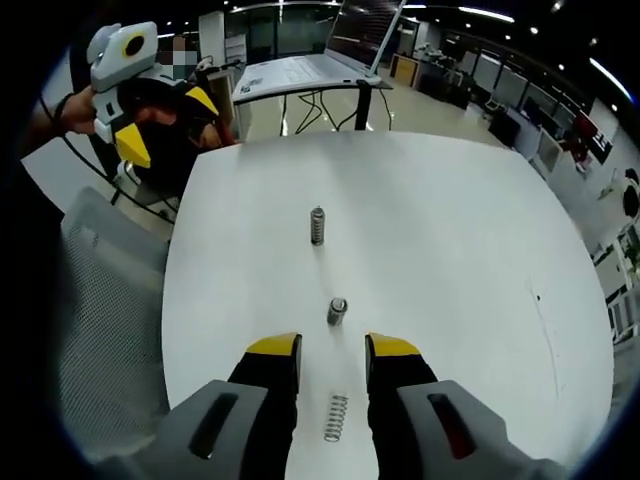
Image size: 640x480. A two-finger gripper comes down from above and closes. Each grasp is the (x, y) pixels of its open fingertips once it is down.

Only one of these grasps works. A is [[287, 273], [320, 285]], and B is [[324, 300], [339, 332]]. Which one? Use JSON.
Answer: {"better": "B", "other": "misses"}

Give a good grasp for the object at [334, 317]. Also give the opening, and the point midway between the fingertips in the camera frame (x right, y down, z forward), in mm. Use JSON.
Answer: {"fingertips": [[318, 308], [354, 320]], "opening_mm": 37, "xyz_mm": [8, 67, 196]}

